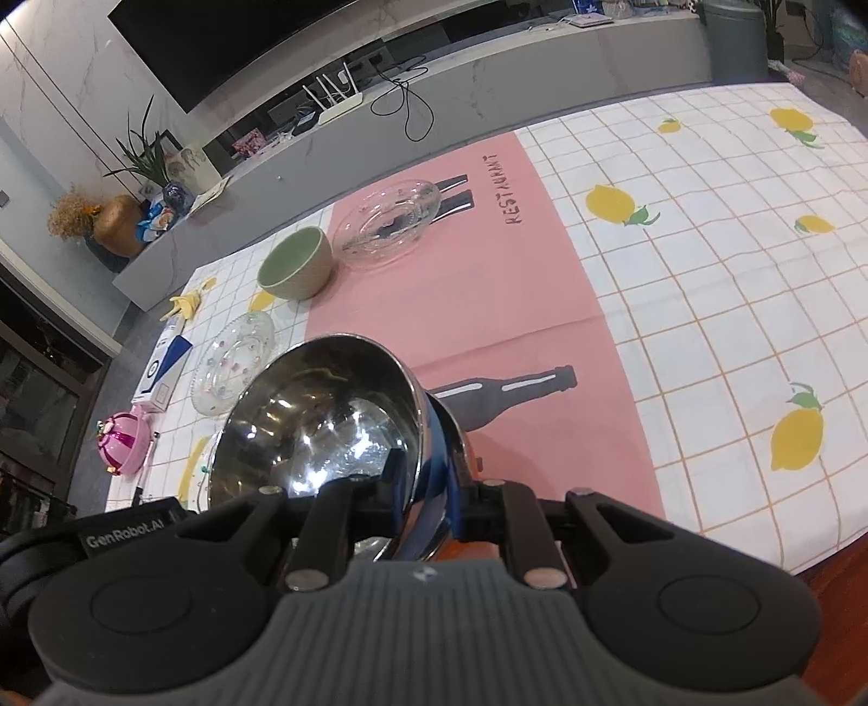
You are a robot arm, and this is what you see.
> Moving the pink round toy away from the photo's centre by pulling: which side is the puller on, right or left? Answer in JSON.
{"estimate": "left"}
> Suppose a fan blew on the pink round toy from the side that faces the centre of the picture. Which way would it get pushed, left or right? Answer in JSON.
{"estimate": "left"}
